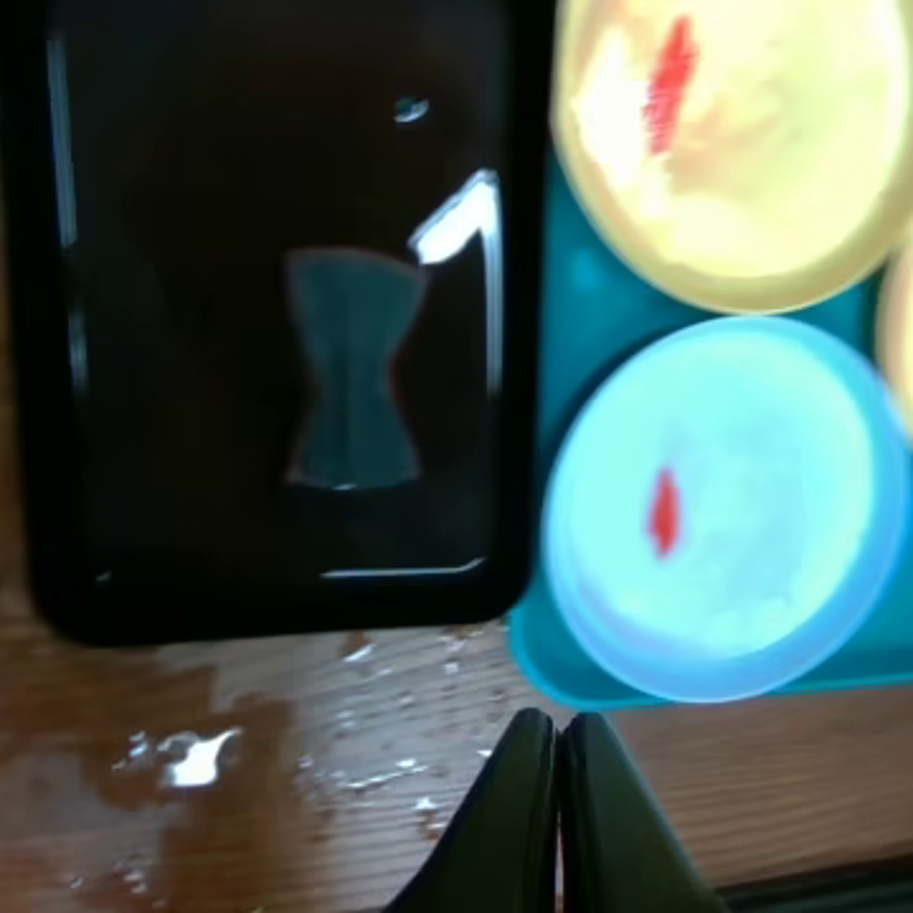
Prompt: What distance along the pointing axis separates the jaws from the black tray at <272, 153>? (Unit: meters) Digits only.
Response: 0.267

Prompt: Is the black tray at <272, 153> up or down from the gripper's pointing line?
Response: up

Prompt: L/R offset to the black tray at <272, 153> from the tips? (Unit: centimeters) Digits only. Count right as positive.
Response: -11.2

